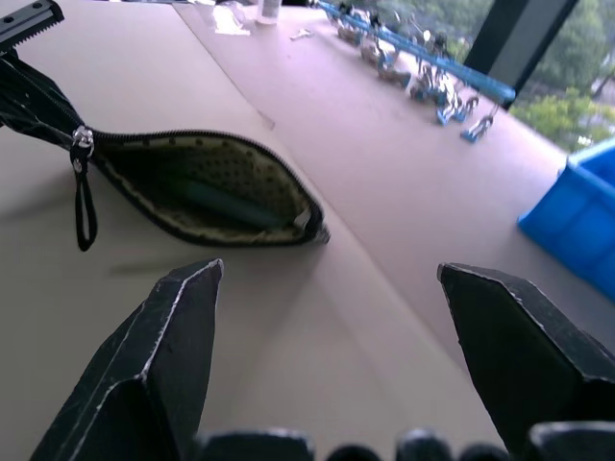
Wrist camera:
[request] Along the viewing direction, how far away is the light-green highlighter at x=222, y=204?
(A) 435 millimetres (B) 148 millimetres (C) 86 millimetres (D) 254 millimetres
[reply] (D) 254 millimetres
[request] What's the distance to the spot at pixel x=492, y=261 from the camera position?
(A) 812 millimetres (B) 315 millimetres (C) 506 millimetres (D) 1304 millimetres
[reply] (B) 315 millimetres
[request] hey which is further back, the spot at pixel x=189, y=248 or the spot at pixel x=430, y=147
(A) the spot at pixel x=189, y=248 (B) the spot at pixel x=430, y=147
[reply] (B) the spot at pixel x=430, y=147
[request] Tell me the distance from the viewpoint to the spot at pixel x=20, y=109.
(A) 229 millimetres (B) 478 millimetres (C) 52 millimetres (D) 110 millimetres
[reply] (A) 229 millimetres
